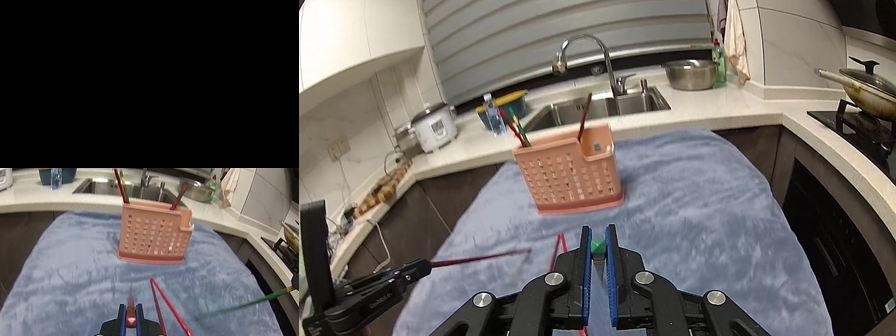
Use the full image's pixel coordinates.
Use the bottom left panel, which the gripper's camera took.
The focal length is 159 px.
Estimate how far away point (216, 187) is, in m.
0.976
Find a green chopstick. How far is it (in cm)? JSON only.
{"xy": [244, 304], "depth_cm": 32.8}
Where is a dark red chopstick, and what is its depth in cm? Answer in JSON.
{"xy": [131, 311], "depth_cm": 12.0}
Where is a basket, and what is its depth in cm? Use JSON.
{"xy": [153, 233], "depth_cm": 36.8}
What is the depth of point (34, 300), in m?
0.267
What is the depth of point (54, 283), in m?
0.311
